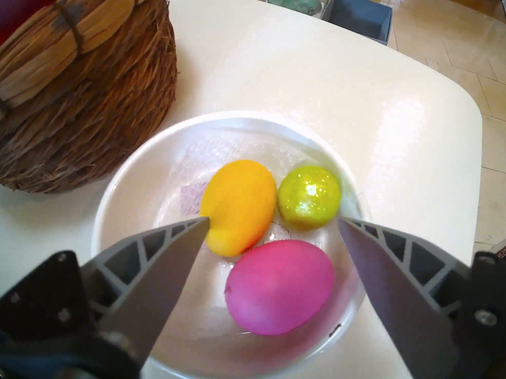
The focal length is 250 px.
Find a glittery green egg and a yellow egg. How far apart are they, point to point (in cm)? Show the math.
Glittery green egg: at (308, 197), depth: about 12.9 cm
Yellow egg: at (239, 209), depth: about 13.1 cm
Offset across the image: about 3.7 cm
Depth offset = 13.1 - 12.9 = 0.2 cm
Total distance = sqrt(offset across the image^2 + depth offset^2) = sqrt(3.7^2 + 0.2^2) = 3.7 cm
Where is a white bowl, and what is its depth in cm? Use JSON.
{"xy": [122, 185], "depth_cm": 12.9}
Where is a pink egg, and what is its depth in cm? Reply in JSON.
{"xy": [279, 286], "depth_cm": 10.4}
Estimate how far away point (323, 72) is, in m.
0.257
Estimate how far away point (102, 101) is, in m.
0.134
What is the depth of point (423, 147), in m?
0.214
